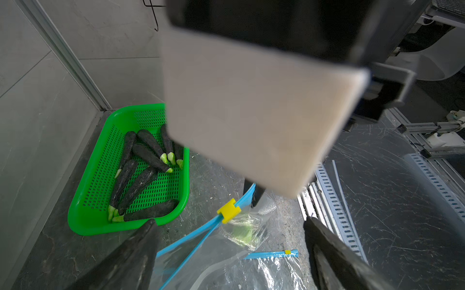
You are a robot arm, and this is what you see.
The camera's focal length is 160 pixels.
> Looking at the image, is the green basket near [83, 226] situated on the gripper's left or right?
Left
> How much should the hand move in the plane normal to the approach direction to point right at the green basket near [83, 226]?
Left 32.6 cm / down 23.5 cm
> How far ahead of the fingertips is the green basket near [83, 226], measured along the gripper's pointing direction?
About 17.5 cm
